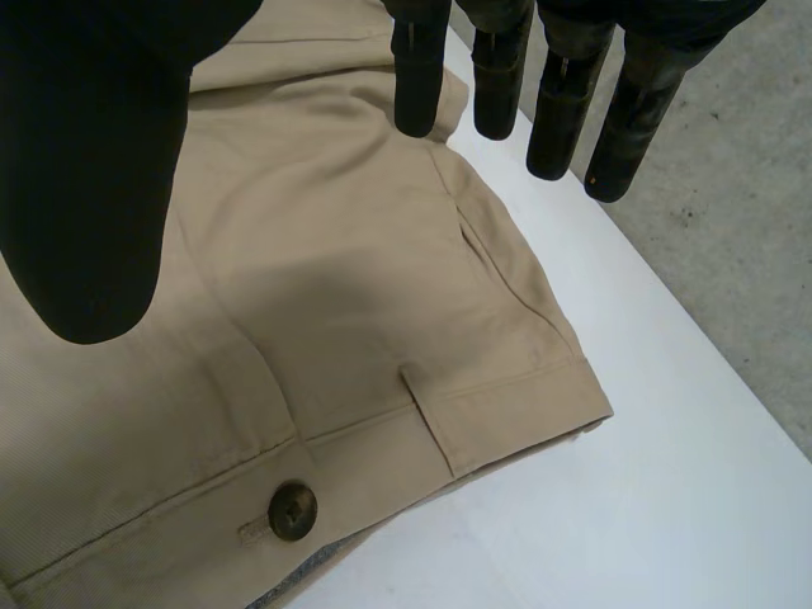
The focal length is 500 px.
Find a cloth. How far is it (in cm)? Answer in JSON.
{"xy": [353, 335], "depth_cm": 25.8}
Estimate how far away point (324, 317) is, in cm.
25.5
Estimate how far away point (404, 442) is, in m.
0.240
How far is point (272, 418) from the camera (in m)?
0.209
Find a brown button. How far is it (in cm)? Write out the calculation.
Pixel: (294, 508)
Edges: (292, 482), (292, 541)
Size in pixels = 541 - 482 = 59 px
Real size: about 2.1 cm
Depth = focal length * real size / size in pixels = 500 * 2.1 / 59 = 17.8 cm
